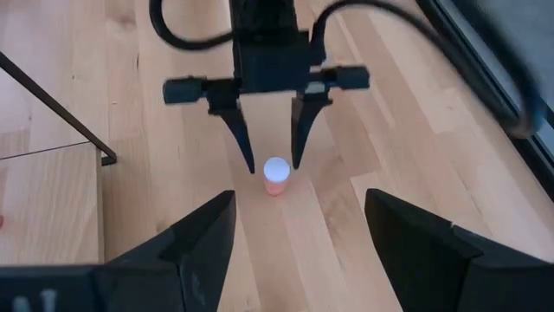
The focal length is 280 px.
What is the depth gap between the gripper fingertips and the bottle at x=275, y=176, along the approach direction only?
161 mm.
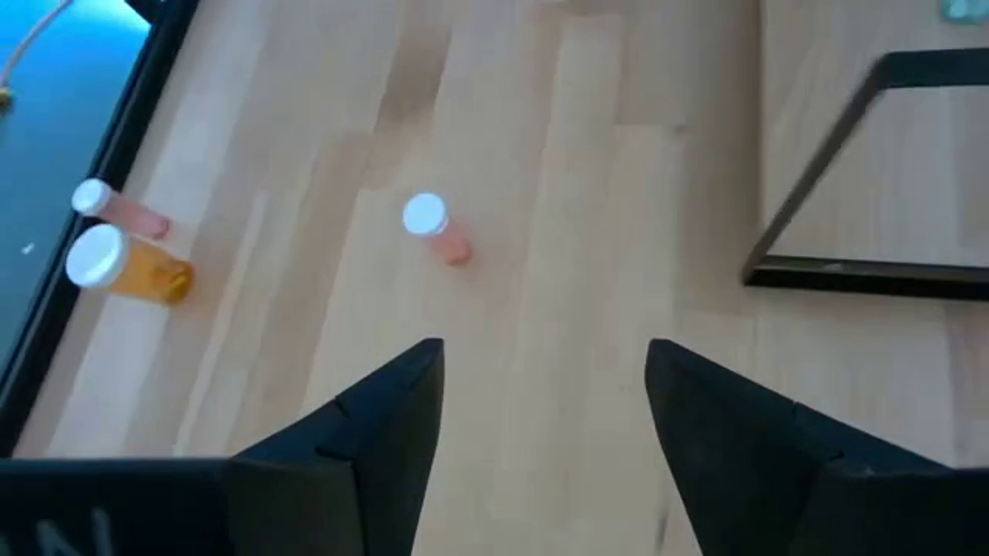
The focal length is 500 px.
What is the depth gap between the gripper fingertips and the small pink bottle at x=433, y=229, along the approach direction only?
188 mm.
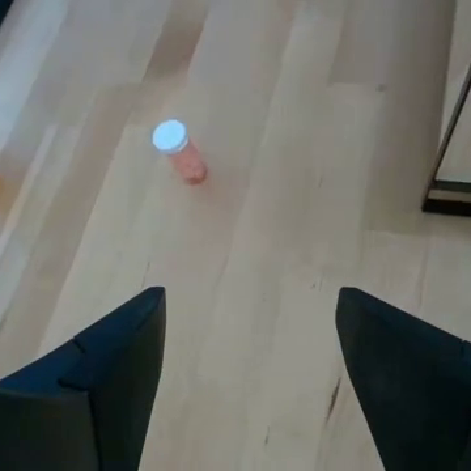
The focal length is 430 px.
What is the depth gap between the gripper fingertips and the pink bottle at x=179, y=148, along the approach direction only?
229 mm.
